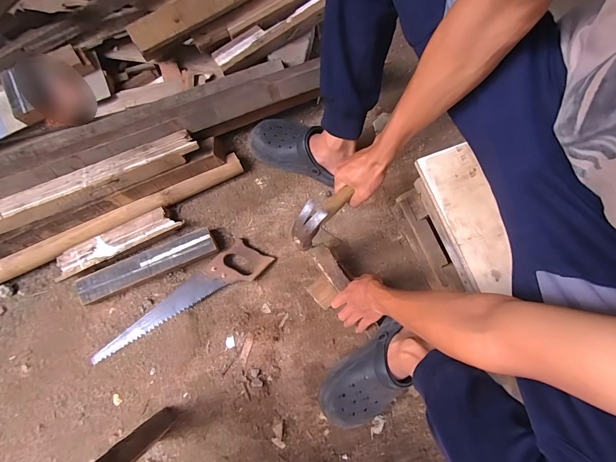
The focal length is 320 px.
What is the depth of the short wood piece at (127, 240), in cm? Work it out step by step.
Edge pixels: (55, 280), (184, 221)
Actual span ≈ 32.1 cm
Apparent span = √((184 − 55)² + (280 − 221)²) = 142 px
Distance = focal length × actual span / apparent span = 320 × 32.1 / 142 = 72.3 cm
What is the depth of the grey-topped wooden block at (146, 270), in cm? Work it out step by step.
Edge pixels: (77, 294), (214, 238)
Actual span ≈ 33.1 cm
Apparent span = √((214 − 77)² + (294 − 238)²) = 148 px
Distance = focal length × actual span / apparent span = 320 × 33.1 / 148 = 71.6 cm
